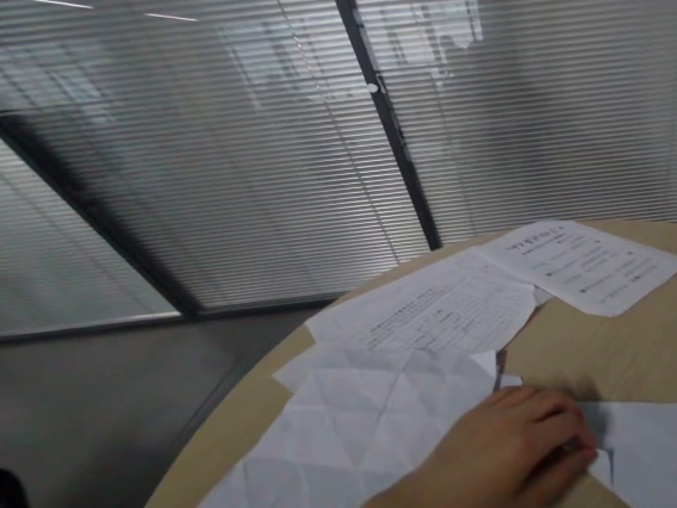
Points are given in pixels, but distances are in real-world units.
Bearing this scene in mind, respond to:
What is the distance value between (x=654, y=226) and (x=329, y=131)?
3.587 feet

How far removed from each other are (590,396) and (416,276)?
356 millimetres

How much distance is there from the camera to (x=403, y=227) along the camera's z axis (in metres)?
1.60

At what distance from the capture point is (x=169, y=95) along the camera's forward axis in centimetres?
137.4

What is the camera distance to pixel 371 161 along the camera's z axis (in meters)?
1.44

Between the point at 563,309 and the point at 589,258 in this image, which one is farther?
the point at 589,258

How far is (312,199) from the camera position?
1602mm

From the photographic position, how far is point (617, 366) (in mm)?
352

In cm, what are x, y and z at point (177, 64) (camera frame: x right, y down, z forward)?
(-43.7, -71.8, 128.7)

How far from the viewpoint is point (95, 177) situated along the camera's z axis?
5.718ft

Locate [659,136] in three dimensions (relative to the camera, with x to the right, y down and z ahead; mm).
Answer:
(1084, -546, 1018)

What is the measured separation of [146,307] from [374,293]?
1792 mm

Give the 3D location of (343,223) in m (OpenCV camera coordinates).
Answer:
(0.011, -0.157, 1.628)

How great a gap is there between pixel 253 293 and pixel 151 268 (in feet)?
1.27

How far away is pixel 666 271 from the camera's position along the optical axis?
0.43 metres

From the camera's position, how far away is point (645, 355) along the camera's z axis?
348mm

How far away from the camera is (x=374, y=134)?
1.30m

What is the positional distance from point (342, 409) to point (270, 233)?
4.544ft

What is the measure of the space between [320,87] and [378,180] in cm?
47.6
